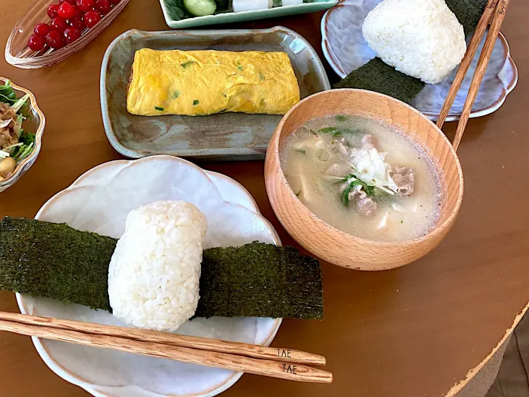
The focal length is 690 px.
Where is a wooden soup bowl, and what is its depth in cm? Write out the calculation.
Location: (341, 239)
Endpoints: (266, 161), (460, 202)
Size in pixels = √((460 - 266)² + (202 - 161)²) = 198 px
Actual size ≈ 11.1 cm
Depth = focal length · actual size / size in pixels = 690 · 11.1 / 198 = 38.7 cm
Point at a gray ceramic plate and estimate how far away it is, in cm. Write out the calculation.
Location: (198, 128)
Endpoints: (101, 112), (324, 74)
Size in pixels = √((324 - 101)² + (112 - 74)²) = 226 px
Actual size ≈ 15.9 cm
Depth = focal length · actual size / size in pixels = 690 · 15.9 / 226 = 48.5 cm
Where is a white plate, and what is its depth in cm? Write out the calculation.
Location: (433, 95)
Endpoints: (323, 19), (506, 96)
Size in pixels = √((506 - 323)² + (96 - 19)²) = 199 px
Actual size ≈ 14.7 cm
Depth = focal length · actual size / size in pixels = 690 · 14.7 / 199 = 51.0 cm
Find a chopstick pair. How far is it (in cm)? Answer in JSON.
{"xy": [146, 342], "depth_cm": 36.0}
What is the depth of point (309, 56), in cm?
51.0
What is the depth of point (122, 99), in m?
0.485
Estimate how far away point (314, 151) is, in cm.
41.3
